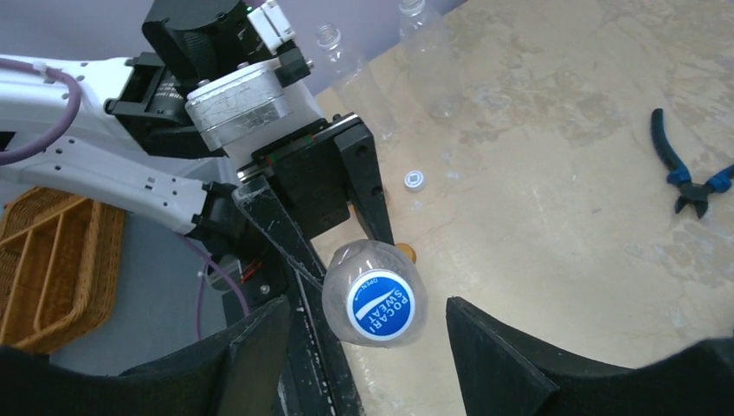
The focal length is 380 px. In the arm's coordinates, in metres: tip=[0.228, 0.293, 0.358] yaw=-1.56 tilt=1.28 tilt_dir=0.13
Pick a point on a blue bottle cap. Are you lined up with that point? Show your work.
Blue bottle cap: at (381, 299)
Where the gripper would land if it went straight down: (381, 315)
Offset right in the image ≈ 0.001 m
Offset up in the image ≈ 0.007 m
Image right, in the arm's axes = (cos(yaw), sin(yaw)) = (cos(-1.56), sin(-1.56)) = (0.011, -1.000)
Image up, in the arm's axes = (-sin(yaw), cos(yaw)) = (1.000, 0.011)
Move = offset right · image right + offset up · image up = 0.001 · (0.011, -1.000) + 0.007 · (1.000, 0.011) = (0.007, -0.001) m
New position = tip + move = (0.228, 0.293) + (0.007, -0.001) = (0.235, 0.292) m
Distance to move = √(0.007² + (-0.001)²) = 0.007 m
Lined up (within 0.02 m)? 0.007 < 0.02, so yes
